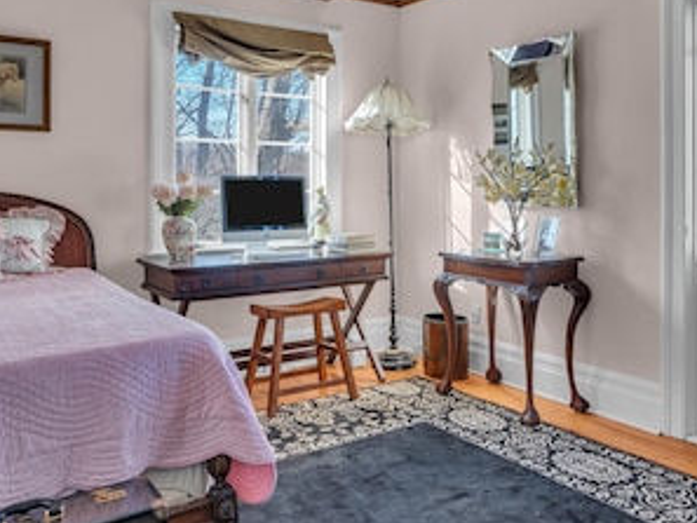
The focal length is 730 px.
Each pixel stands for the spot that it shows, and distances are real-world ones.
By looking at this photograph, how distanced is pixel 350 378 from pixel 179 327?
188cm

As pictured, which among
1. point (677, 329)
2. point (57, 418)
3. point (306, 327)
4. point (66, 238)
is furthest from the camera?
point (306, 327)

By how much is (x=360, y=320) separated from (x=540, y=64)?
6.98ft

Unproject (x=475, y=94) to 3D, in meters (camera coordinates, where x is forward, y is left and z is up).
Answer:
(4.45, -0.80, 1.05)

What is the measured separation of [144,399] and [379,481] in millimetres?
1237

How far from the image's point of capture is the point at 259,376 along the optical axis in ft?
15.3

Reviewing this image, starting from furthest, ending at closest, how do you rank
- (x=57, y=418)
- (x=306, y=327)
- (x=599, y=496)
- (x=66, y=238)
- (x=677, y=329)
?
(x=306, y=327)
(x=66, y=238)
(x=677, y=329)
(x=599, y=496)
(x=57, y=418)

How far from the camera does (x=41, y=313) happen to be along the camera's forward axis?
2.68m

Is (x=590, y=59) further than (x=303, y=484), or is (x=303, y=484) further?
(x=590, y=59)

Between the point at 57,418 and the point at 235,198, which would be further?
the point at 235,198

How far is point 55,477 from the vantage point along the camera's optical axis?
2.03 metres

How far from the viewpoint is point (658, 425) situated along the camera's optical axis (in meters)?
3.45

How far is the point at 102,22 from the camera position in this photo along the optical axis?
13.7 ft

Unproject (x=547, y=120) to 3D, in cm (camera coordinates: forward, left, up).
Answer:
(388, -110, 78)

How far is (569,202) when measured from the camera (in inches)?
148

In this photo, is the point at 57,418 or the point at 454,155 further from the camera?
the point at 454,155

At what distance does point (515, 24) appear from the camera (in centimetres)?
412

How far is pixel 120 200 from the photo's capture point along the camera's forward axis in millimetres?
4300

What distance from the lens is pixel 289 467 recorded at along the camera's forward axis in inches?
128

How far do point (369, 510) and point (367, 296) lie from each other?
80.2 inches

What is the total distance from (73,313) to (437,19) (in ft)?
10.3

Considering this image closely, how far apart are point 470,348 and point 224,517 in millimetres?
2590

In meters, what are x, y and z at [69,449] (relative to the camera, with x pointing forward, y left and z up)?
(2.05, 0.71, -0.47)
